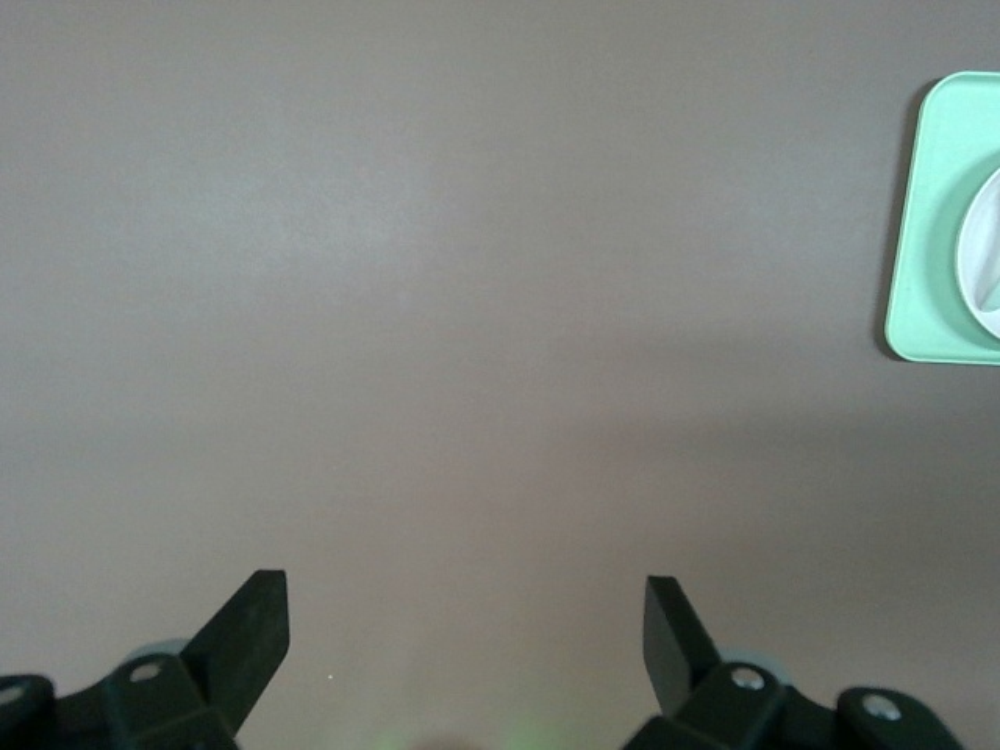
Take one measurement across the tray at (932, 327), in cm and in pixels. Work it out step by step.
True span ≈ 26.3 cm
Edges: (942, 80), (942, 361)
Span in pixels = 361 − 80 = 281 px
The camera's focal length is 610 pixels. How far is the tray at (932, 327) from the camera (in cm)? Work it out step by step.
Distance = focal length × true span / span in pixels = 610 × 26.3 / 281 = 57.1 cm
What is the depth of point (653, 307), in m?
0.599
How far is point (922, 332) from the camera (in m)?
0.592
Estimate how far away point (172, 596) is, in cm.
66.1
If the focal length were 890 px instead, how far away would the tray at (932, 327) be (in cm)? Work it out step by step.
Distance = focal length × true span / span in pixels = 890 × 26.3 / 281 = 83.3 cm
